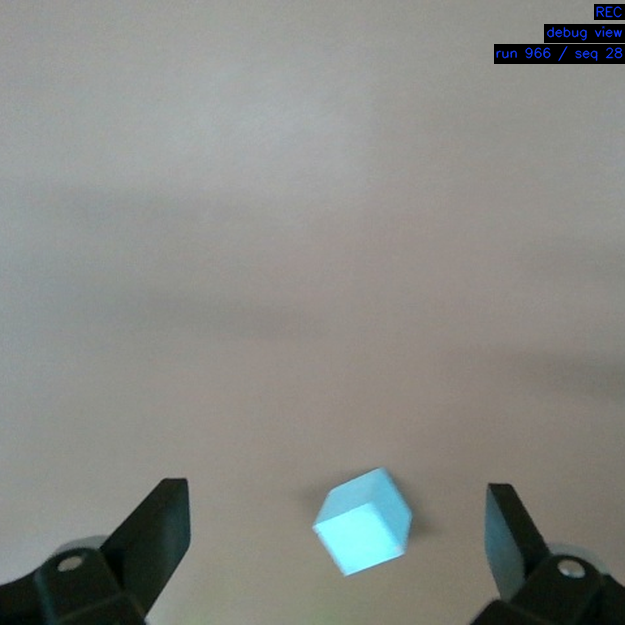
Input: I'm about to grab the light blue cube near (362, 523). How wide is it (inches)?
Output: 3.5
